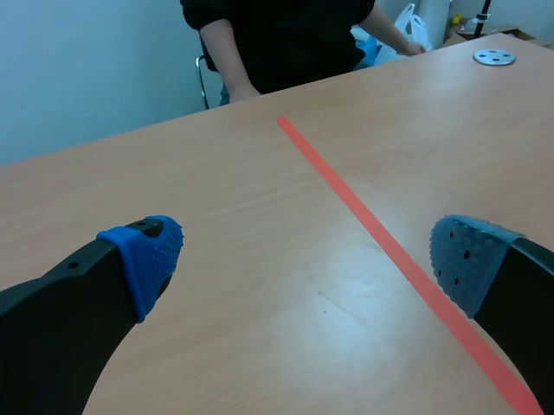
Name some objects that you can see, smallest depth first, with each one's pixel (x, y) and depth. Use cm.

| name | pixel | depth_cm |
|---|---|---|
| red tape strip | [513, 391] | 26.0 |
| round metal disc | [492, 56] | 67.6 |
| white plastic bag | [410, 24] | 179.4 |
| cardboard box | [460, 36] | 197.3 |

